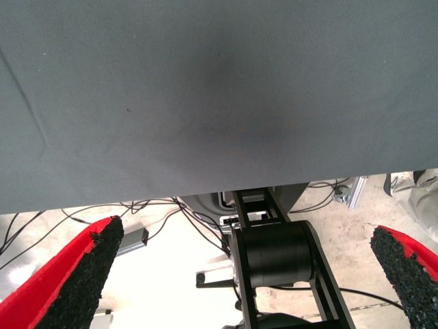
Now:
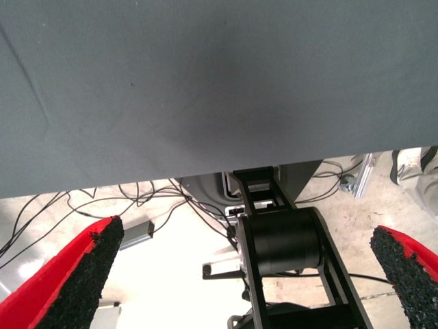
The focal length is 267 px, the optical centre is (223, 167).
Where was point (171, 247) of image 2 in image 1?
[165, 254]
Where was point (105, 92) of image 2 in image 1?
[101, 117]
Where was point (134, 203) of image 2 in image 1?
[129, 210]
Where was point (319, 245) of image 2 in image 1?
[311, 259]
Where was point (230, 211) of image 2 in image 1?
[224, 220]
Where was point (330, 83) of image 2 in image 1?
[320, 111]
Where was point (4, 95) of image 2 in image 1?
[3, 118]
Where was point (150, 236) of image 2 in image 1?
[144, 244]
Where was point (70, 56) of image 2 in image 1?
[68, 83]
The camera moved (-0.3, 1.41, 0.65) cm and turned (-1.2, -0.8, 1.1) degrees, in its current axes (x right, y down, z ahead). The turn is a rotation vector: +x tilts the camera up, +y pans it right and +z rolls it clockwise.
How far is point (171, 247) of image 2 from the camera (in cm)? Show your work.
Match in image 1: (165, 254)
Lens distortion: small
With the camera's turn undone = (165, 254) rotated by (1.2, 0.8, -1.1) degrees = (171, 249)
Parallax in y = 249 − 247 = 2 px, too small to triangulate
Estimated depth ≈ 149.7 cm
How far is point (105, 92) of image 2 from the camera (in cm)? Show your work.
Match in image 1: (101, 117)
Lens distortion: small
With the camera's turn undone = (101, 117) rotated by (1.2, 0.8, -1.1) degrees = (104, 114)
Parallax in y = 114 − 92 = 22 px
Pixels from centre = 114 − 167 = -53 px
Depth = (focal length × move down − pixels from centre × move ahead) ÷ parallax = (267 × 1.41 − (-53) × 0.65) ÷ 22 = (376.47 − (-34.45)) ÷ 22 = 410.92 ÷ 22 = 18.7 cm
